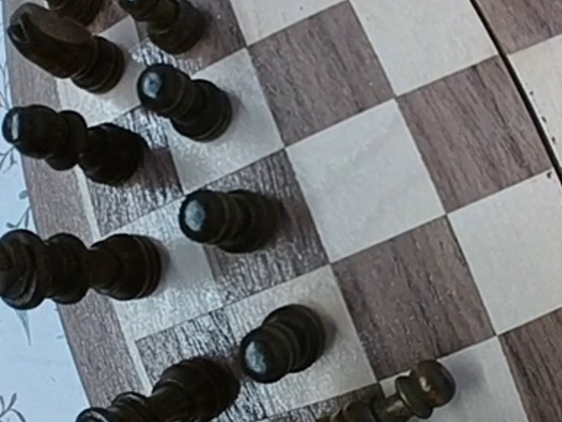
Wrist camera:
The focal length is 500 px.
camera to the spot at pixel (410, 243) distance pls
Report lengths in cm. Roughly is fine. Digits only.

11

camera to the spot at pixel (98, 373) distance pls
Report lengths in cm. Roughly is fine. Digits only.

13

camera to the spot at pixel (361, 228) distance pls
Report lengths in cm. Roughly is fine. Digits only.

12

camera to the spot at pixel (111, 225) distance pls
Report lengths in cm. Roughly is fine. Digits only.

14

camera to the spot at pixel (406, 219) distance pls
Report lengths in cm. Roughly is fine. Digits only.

11

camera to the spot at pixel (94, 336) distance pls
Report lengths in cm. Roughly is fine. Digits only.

14

